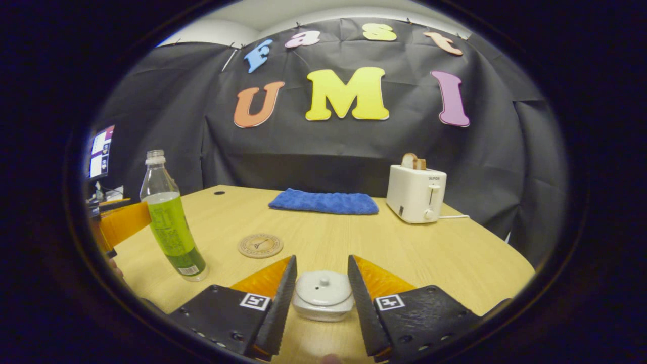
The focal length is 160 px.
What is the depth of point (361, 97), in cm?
54.7
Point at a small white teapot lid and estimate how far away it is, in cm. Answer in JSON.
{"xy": [322, 284], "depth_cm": 11.0}
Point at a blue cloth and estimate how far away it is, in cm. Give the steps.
Pixel: (342, 203)
Opposite edges: (275, 198), (376, 205)
Size in the image = √((376 − 275)² + (205 − 198)²) = 101 px
Physical size ≈ 34.1 cm
Depth = focal length × physical size / size in the image = 160 × 34.1 / 101 = 54.0 cm
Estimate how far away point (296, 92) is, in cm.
61.9
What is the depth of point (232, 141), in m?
0.722
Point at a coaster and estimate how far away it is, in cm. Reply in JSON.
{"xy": [259, 245], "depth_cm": 27.0}
